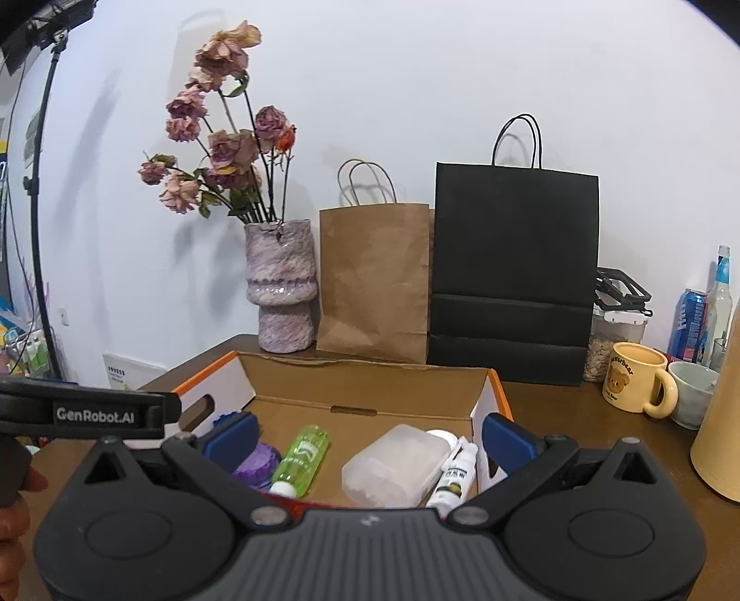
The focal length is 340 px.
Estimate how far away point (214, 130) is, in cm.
65.4
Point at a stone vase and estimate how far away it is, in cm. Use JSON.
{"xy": [281, 261], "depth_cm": 57.3}
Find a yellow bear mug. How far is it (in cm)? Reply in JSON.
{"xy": [636, 376], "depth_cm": 37.4}
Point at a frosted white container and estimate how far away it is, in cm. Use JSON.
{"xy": [394, 472], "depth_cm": 26.0}
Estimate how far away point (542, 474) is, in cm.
6.9
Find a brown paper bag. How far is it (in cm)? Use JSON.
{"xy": [373, 247], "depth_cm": 57.8}
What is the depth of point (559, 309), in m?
0.464
